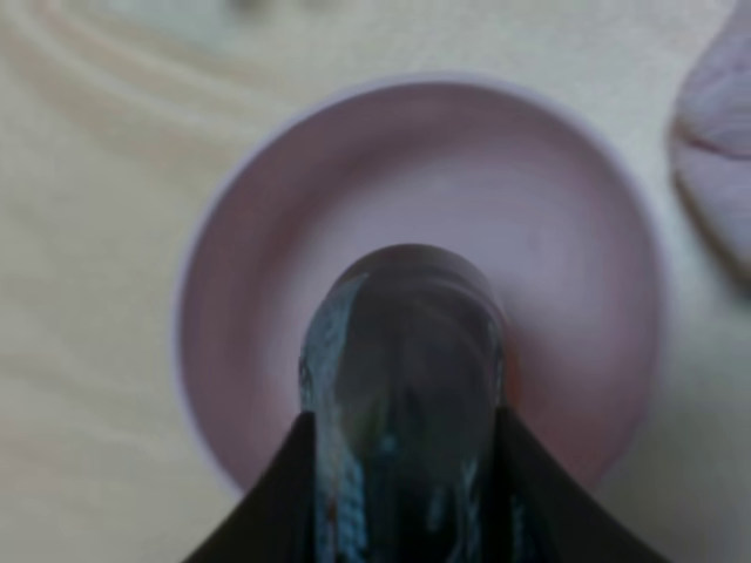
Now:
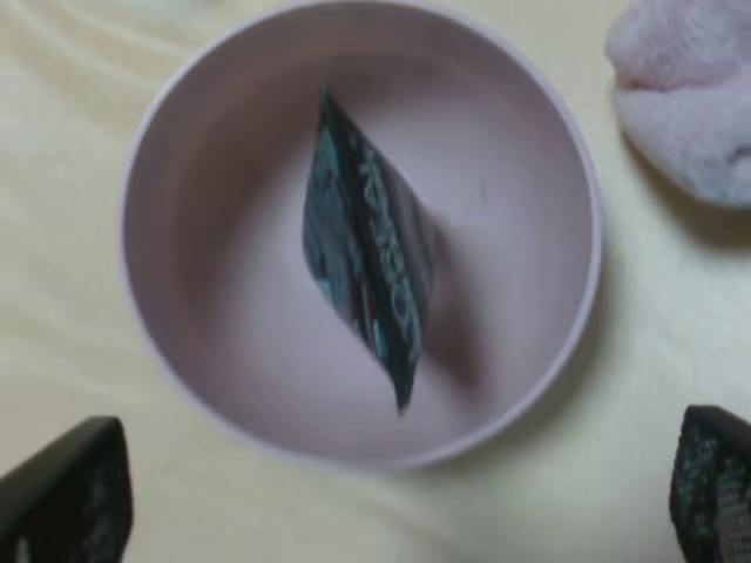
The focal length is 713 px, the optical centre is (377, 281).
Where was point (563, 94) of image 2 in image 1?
[617, 131]
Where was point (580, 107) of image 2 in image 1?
[632, 145]
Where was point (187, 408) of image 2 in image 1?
hidden
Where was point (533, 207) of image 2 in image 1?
[590, 267]
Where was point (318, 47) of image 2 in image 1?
[381, 107]
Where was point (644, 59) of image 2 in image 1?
[720, 127]
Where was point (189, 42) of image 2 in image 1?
[222, 67]
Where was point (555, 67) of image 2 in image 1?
[611, 103]
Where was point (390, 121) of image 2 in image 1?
[440, 163]
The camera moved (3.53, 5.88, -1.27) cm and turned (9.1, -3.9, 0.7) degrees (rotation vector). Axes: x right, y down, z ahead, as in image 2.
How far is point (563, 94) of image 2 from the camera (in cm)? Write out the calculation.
Same point in image 1: (617, 131)
Lens distortion: small
Without the rotation = (617, 131) rotated by (-9.1, 3.9, -0.7) degrees = (666, 241)
Disparity in y = 241 - 94 = 147 px
Pixels from centre = 241 - 281 = -40 px
Depth = (focal length · move down - pixels from centre · move ahead) / disparity = (713 · 5.88 - (-40) · (-1.27)) / 147 = (4192.44 - 50.8) / 147 = 4141.64 / 147 = 28.2 cm
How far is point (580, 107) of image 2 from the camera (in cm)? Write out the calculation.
Same point in image 1: (632, 145)
Lens distortion: small
Without the rotation = (632, 145) rotated by (-9.1, 3.9, -0.7) degrees = (682, 254)
Disparity in y = 254 - 107 = 147 px
Pixels from centre = 254 - 281 = -27 px
Depth = (focal length · move down - pixels from centre · move ahead) / disparity = (713 · 5.88 - (-27) · (-1.27)) / 147 = (4192.44 - 34.29) / 147 = 4158.15 / 147 = 28.3 cm
